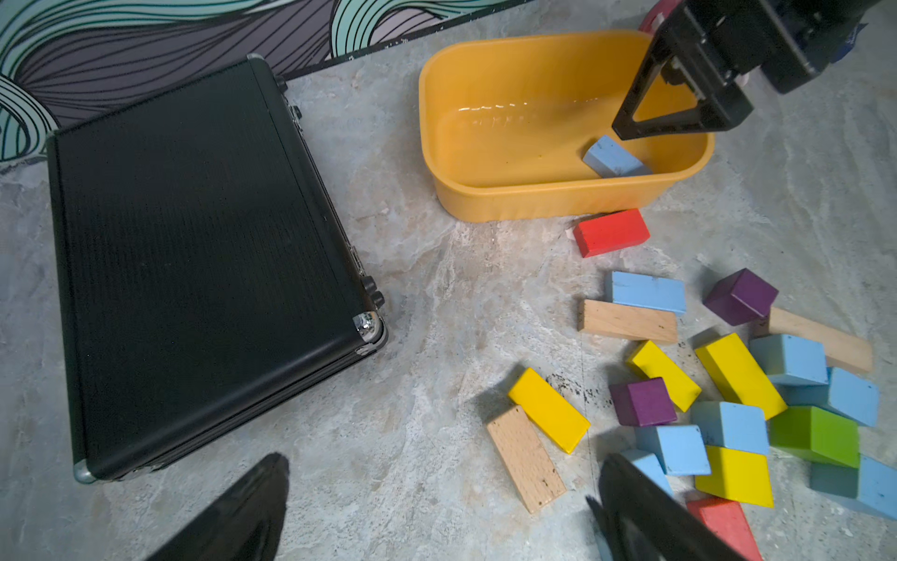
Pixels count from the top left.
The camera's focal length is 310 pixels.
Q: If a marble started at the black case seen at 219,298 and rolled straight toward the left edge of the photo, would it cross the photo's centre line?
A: no
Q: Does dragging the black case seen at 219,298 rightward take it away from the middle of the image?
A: no
